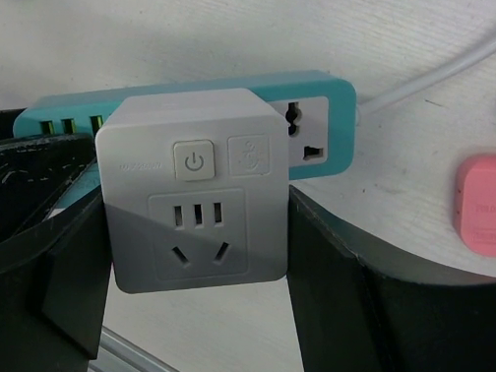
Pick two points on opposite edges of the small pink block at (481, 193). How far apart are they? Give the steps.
True size ≈ 5.7 cm
Edge pixels: (481, 154), (481, 255)
Apparent size = 255 - 154 = 101 px
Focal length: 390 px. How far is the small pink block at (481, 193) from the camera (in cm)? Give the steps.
Distance from the camera = focal length * true size / apparent size = 390 * 5.7 / 101 = 22.0 cm
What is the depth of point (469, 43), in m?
0.212
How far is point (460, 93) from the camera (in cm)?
21.8
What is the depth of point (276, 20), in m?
0.246
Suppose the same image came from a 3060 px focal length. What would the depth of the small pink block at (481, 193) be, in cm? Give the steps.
Distance from the camera = focal length * true size / apparent size = 3060 * 5.7 / 101 = 172.7 cm
